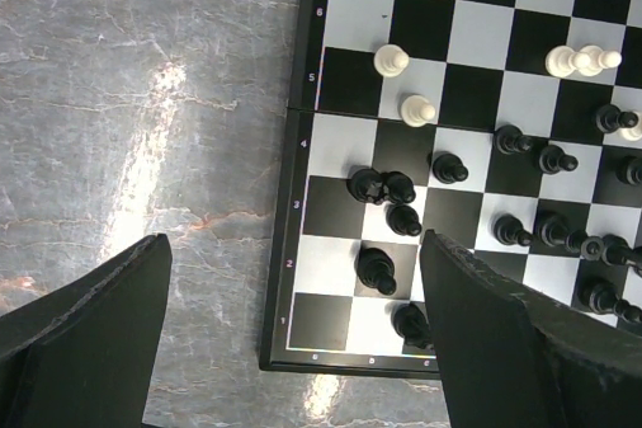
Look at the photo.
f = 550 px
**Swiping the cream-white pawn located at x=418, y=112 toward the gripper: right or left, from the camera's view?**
Left

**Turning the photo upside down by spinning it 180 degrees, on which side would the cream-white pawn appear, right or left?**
Left

